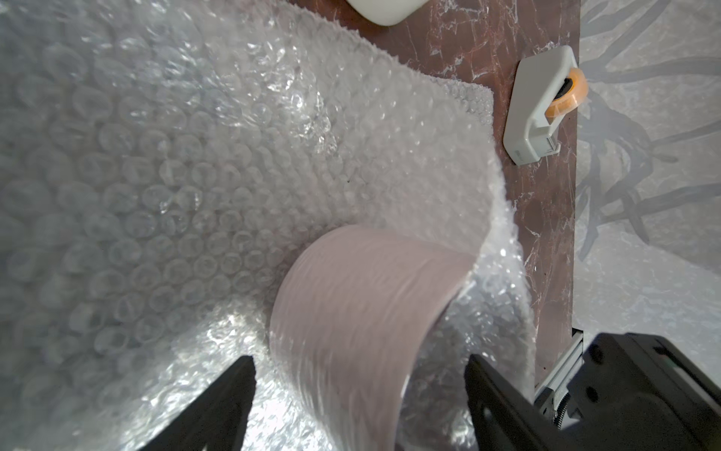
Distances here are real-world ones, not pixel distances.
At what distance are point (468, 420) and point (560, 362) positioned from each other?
50.9 cm

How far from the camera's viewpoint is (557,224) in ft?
1.409

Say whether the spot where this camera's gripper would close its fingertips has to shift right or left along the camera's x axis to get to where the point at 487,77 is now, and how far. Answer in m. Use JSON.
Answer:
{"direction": "right", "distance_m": 0.137}

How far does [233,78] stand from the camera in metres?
0.121

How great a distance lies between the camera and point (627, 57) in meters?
0.468

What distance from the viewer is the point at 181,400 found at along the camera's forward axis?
4.49 inches

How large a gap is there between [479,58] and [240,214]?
0.891ft

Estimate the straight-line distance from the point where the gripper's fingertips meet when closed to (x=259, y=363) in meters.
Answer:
0.068

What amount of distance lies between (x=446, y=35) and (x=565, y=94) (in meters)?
0.161

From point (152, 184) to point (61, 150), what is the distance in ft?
0.088

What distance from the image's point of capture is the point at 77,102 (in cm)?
9.1

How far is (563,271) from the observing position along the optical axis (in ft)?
1.513

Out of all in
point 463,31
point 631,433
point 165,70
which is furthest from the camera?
point 463,31

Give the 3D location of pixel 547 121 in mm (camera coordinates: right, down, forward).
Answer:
(221, -112, 294)

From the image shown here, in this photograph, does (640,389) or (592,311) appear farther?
(592,311)

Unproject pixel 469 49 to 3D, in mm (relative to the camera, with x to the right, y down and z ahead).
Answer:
(109, -159, 246)

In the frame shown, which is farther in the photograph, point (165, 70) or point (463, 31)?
point (463, 31)

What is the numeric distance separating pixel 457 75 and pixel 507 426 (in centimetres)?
25.1

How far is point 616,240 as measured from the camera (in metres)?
0.502

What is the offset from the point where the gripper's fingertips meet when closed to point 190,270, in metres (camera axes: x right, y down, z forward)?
(-0.076, -0.031, 0.019)

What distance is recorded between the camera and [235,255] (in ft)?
0.408

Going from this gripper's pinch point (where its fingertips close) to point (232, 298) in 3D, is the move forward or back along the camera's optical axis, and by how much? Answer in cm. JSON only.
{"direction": "forward", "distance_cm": 3.0}

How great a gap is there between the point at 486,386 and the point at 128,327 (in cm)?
13.5

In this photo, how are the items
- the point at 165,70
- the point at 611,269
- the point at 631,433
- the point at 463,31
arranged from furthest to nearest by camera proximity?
the point at 611,269, the point at 463,31, the point at 165,70, the point at 631,433

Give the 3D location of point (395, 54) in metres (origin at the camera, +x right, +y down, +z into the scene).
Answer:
(0.027, -0.117, 0.186)

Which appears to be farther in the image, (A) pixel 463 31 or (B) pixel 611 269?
(B) pixel 611 269

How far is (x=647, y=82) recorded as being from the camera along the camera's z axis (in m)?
0.453
